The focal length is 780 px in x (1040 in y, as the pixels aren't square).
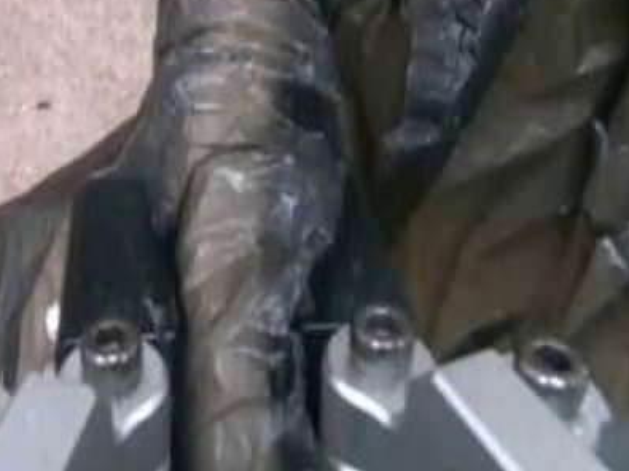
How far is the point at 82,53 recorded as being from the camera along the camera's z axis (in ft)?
2.38

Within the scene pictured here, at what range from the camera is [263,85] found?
0.14 metres

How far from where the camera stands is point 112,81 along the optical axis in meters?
0.72

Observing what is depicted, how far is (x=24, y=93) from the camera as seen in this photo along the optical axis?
682 mm
